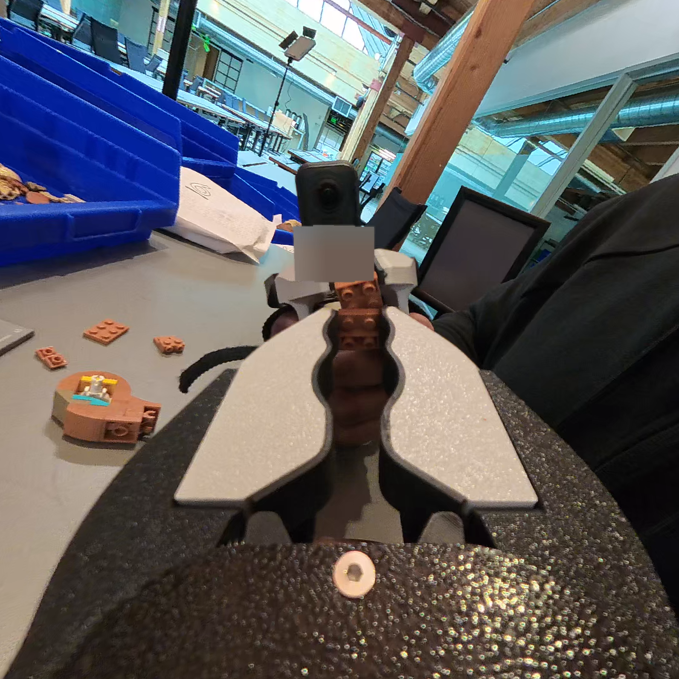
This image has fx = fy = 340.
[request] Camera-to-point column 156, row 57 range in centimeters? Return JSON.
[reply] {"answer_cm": 480}
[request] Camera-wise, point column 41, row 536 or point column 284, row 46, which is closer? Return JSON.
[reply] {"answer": "point column 41, row 536"}
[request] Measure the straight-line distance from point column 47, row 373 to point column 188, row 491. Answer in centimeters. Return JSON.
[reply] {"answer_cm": 20}
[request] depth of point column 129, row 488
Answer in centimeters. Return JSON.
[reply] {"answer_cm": 7}
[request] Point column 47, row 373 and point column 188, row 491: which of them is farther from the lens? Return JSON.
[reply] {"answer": "point column 47, row 373"}
